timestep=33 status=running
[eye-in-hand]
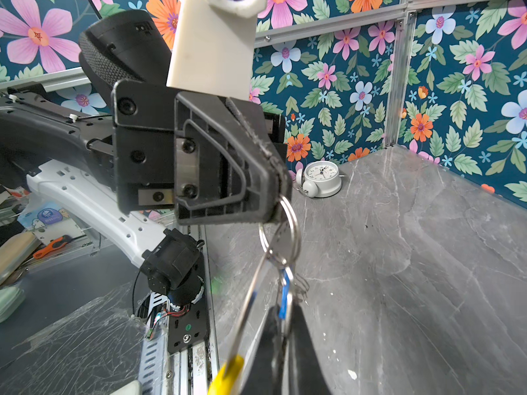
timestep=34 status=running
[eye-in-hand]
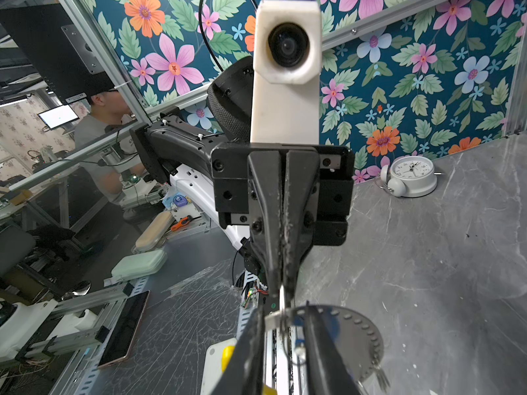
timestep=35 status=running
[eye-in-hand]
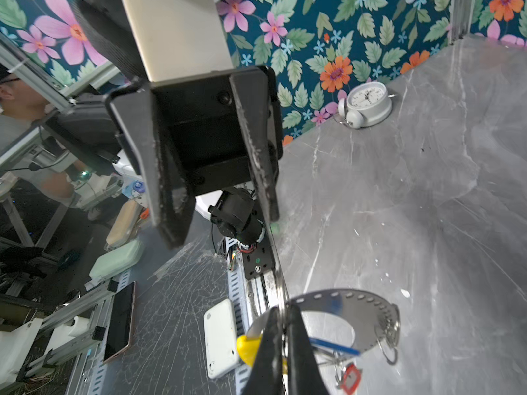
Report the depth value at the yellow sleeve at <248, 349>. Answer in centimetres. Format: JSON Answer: {"result_cm": 7.0}
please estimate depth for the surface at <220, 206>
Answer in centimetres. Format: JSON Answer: {"result_cm": 43.8}
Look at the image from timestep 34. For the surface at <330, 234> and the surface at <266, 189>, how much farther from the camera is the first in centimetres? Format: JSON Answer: {"result_cm": 4.6}
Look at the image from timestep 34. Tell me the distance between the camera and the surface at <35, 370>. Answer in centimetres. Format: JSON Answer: {"result_cm": 66.6}
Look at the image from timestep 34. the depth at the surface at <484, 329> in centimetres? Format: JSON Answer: {"result_cm": 31.4}
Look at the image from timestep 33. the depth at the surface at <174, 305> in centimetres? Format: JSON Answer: {"result_cm": 45.4}
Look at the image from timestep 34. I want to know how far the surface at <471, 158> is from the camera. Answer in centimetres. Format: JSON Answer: {"result_cm": 56.6}
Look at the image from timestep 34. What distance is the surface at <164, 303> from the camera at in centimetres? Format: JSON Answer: {"result_cm": 62.3}
